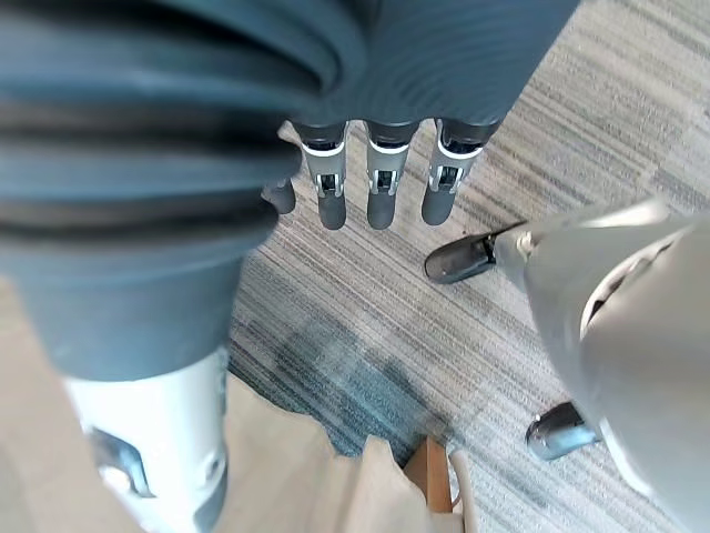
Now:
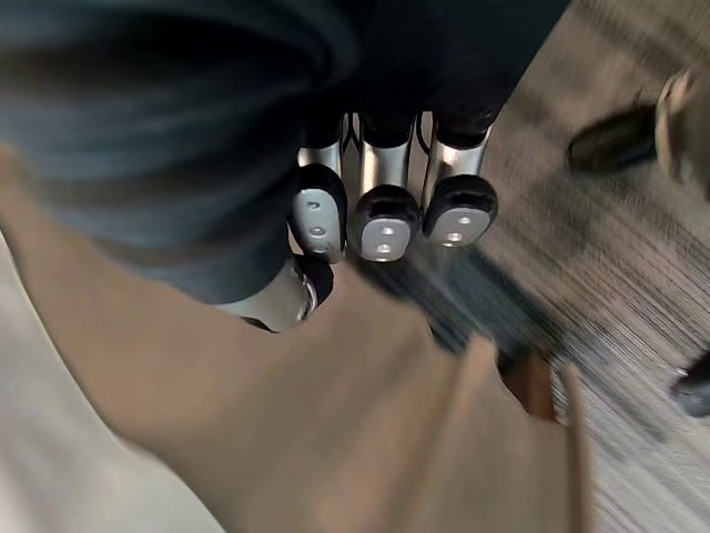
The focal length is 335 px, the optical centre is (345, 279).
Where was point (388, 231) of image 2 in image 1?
moved
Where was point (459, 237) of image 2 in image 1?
moved
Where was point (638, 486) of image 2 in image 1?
out of view
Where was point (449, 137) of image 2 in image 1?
on the gripper
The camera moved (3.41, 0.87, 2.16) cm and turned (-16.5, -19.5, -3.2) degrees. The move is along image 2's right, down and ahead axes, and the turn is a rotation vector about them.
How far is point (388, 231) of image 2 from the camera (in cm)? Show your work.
Match in image 1: it moved, so can't triangulate
Estimated depth ≈ 11.2 cm
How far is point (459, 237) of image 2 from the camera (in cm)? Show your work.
Match in image 1: it moved, so can't triangulate
Estimated depth ≈ 11.6 cm
